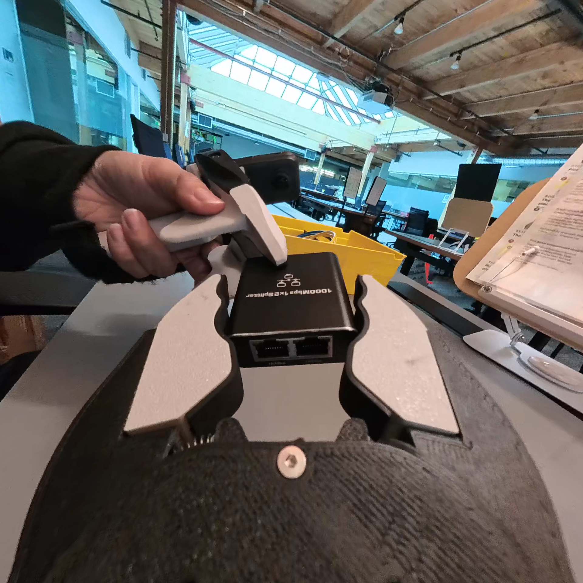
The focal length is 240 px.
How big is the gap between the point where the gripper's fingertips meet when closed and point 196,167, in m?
0.124

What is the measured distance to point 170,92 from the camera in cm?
409.4

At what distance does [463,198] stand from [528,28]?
3.632 metres

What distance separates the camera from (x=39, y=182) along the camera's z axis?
6.92 inches

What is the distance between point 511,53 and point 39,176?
6147 millimetres

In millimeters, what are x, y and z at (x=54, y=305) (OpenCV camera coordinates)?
(-303, 18, 313)

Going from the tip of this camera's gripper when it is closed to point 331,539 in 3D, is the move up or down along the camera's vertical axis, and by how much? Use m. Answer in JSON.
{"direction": "down", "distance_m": 0.049}

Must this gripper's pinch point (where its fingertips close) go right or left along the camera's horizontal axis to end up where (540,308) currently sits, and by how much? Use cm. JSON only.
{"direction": "right", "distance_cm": 33.5}

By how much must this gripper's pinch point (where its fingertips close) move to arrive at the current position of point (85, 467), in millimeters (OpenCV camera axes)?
(-44, 46, -92)

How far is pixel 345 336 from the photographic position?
0.310 ft

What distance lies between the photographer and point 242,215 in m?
0.132

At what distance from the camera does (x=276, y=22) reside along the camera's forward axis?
4.039 metres

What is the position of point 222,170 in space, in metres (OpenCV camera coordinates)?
(-0.043, -0.076, 0.154)

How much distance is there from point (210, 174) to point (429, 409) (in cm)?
17.1

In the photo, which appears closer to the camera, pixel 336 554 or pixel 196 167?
pixel 336 554

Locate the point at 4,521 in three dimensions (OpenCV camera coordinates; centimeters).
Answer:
(-13.9, 11.2, 11.9)

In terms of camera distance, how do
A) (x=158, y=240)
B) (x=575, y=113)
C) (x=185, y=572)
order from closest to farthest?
(x=185, y=572) → (x=158, y=240) → (x=575, y=113)

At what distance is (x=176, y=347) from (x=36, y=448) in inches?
6.07

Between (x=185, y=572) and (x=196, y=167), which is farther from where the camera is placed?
(x=196, y=167)

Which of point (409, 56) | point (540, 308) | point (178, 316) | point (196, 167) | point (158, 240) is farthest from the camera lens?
point (409, 56)

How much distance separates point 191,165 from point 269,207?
4.094 feet

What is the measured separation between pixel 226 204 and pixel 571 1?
4298mm

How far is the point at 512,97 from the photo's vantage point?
4764 mm

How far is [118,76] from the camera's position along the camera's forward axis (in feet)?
15.841

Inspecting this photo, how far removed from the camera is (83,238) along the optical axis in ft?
0.524

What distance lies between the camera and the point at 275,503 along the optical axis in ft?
0.146

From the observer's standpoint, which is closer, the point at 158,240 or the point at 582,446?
the point at 158,240
